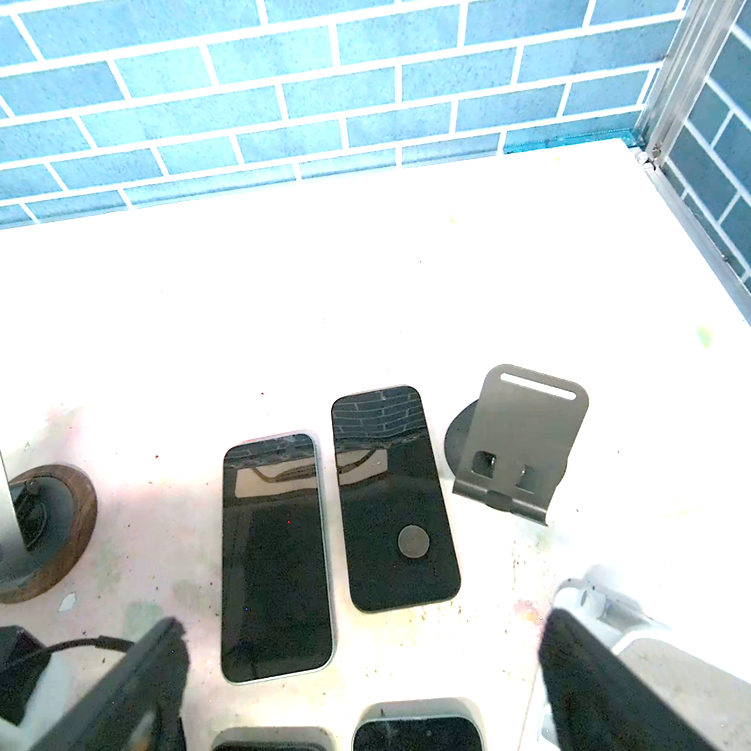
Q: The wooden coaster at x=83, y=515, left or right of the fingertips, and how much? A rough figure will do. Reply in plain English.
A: In the left-right direction, the wooden coaster at x=83, y=515 is displaced from the claw by 0.20 m left.
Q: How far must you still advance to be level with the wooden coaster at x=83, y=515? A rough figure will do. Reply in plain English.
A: To be level with the wooden coaster at x=83, y=515, the gripper must still advance 0.18 m.
